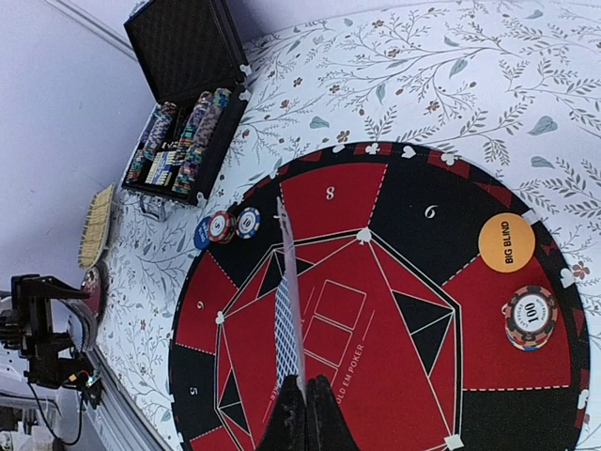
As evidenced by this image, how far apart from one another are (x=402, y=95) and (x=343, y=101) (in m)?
0.077

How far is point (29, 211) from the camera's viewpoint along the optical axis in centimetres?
59.1

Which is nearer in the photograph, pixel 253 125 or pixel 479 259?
pixel 479 259

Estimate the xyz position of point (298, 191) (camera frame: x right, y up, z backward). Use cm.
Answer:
(-0.5, 3.7, -36.3)

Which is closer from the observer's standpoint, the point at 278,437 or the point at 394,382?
the point at 278,437

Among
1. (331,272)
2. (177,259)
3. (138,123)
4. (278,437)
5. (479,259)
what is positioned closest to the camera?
(278,437)

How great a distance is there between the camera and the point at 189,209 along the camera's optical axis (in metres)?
0.484

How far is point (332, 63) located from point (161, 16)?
330mm

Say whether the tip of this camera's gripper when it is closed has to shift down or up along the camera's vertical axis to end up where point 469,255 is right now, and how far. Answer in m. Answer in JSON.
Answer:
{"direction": "up", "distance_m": 0.026}

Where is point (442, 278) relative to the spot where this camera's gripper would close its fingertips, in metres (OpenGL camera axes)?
(0.115, 0.007, -0.153)

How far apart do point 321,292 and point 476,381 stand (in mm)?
165

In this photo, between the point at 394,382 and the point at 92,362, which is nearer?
the point at 394,382

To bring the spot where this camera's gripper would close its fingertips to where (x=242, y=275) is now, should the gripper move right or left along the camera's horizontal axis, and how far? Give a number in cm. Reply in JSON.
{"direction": "left", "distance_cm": 7.2}

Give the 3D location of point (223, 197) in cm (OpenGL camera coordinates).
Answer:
(-11.0, 3.6, -44.2)

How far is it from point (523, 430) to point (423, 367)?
0.334ft

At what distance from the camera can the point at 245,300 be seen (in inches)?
14.09

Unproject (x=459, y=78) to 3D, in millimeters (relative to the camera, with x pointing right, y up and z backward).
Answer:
(168, 155, -291)

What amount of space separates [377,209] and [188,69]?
0.456 metres

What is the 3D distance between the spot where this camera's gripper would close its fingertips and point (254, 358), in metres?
0.256

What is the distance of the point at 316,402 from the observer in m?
0.074

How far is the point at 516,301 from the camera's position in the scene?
0.188 meters

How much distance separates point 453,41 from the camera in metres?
0.308

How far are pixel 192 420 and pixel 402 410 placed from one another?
0.906ft

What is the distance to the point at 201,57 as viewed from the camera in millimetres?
488

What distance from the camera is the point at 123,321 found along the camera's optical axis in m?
0.511

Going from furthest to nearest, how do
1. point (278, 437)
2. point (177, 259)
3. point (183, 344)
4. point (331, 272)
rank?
point (177, 259) → point (183, 344) → point (331, 272) → point (278, 437)

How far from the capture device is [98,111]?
0.683 m
